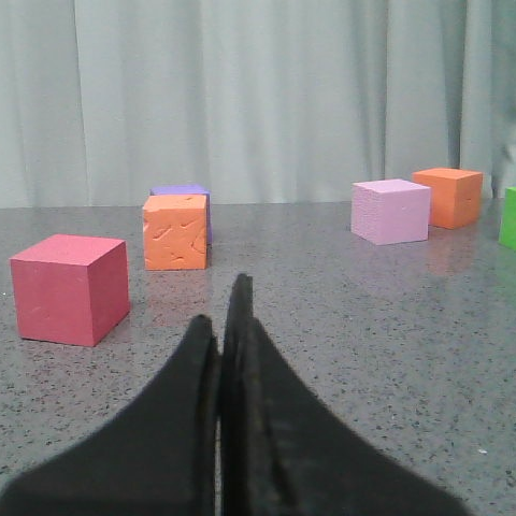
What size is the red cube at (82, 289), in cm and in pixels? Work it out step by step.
True span ≈ 8.1 cm
Edges: (14, 293), (128, 287)
Span in pixels = sqrt((128 - 14)^2 + (293 - 287)^2) = 114 px
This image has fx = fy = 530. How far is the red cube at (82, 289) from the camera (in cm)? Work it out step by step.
Depth = focal length * true span / span in pixels = 530 * 8.1 / 114 = 37.7 cm
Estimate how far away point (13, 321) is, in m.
0.412
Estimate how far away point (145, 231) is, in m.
0.503
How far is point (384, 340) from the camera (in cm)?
36.8
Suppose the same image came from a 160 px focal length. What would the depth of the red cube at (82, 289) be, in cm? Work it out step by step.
Depth = focal length * true span / span in pixels = 160 * 8.1 / 114 = 11.4 cm
